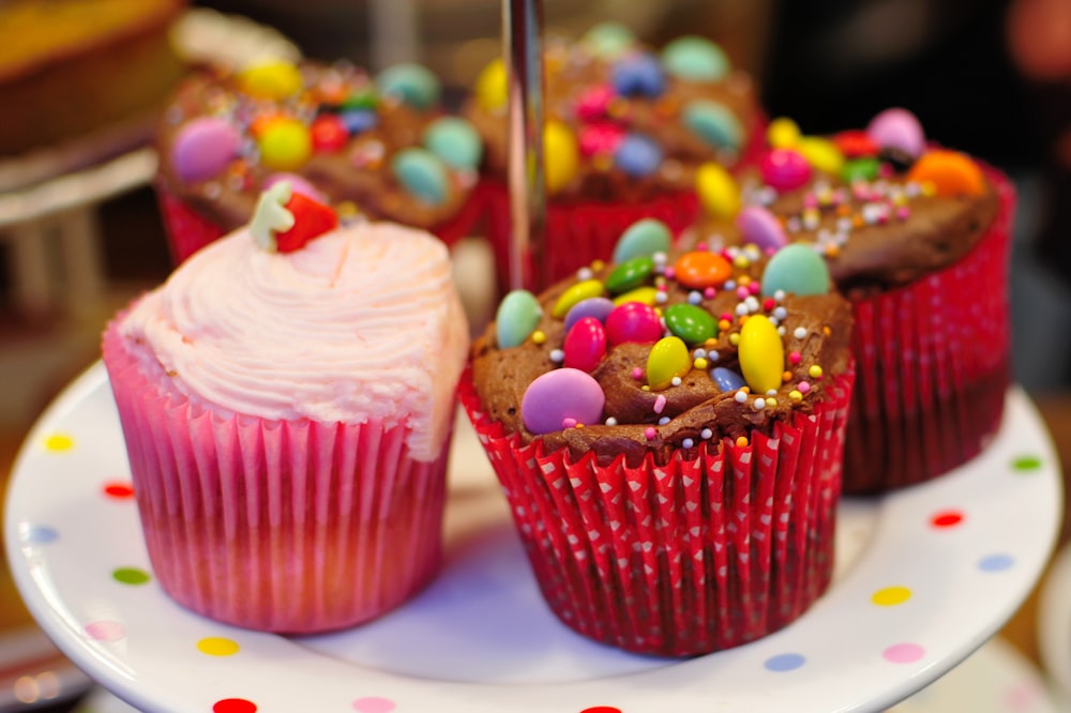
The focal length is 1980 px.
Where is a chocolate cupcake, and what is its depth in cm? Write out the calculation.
Pixel: (670, 440)
Opposite edges: (648, 222), (677, 652)
Apparent span = √((677 − 648)² + (652 − 222)²) = 431 px
Physical span ≈ 8.1 cm
Distance = focal length × physical span / apparent span = 1980 × 8.1 / 431 = 37.2 cm
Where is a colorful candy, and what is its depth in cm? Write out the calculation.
Pixel: (561, 400)
Opposite edges: (521, 411), (602, 390)
Apparent span = √((602 − 521)² + (411 − 390)²) = 84 px
Physical span ≈ 1.5 cm
Distance = focal length × physical span / apparent span = 1980 × 1.5 / 84 = 35.4 cm
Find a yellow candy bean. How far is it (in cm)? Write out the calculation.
Pixel: (760, 354)
Opposite edges: (757, 315), (764, 393)
Apparent span = √((764 − 757)² + (393 − 315)²) = 78 px
Physical span ≈ 1.4 cm
Distance = focal length × physical span / apparent span = 1980 × 1.4 / 78 = 35.5 cm
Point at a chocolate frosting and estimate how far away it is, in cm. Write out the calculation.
Pixel: (684, 397)
Opposite edges: (482, 400), (848, 352)
Apparent span = √((848 − 482)² + (400 − 352)²) = 369 px
Physical span ≈ 6.8 cm
Distance = focal length × physical span / apparent span = 1980 × 6.8 / 369 = 36.5 cm
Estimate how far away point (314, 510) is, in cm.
38.0
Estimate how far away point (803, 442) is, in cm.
36.8
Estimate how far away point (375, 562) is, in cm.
38.9
